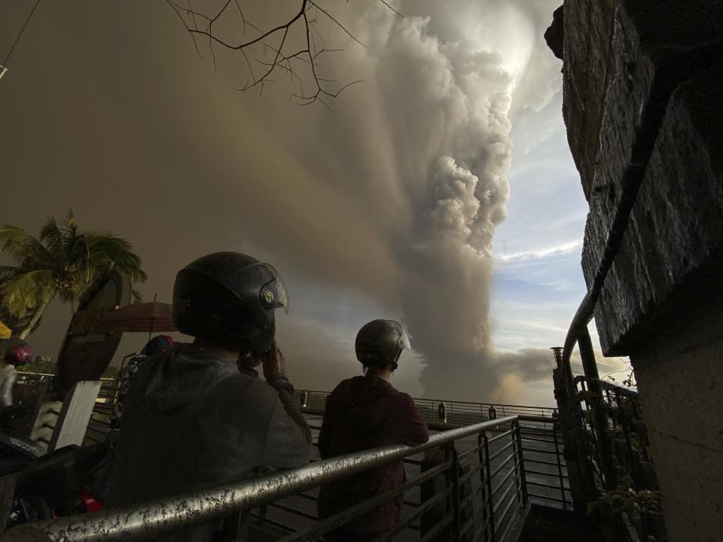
What is the real-world size of the ash-covered jacket located at (364, 430) at its longest? Round it. Reply in plain English.
The object referred to as the ash-covered jacket located at (364, 430) is roughly 0.64 meters long.
Set the gripper width for the black motorcycle helmet located at (229, 300): how wide is it? Round it. Reply in plain English.
Side to side, the width of the black motorcycle helmet located at (229, 300) is about 0.27 meters.
will need to grip the ash-covered jacket located at (364, 430), how wide is it
Round it. Reply in plain English.
The estimated width of the ash-covered jacket located at (364, 430) is 0.44 meters.
Which sits in front relative to the camera, the ash-covered jacket located at (364, 430) or the black motorcycle helmet located at (229, 300)? Reply in plain English.
From the camera's viewpoint, the closer of the ash-covered jacket located at (364, 430) and the black motorcycle helmet located at (229, 300) is the black motorcycle helmet.
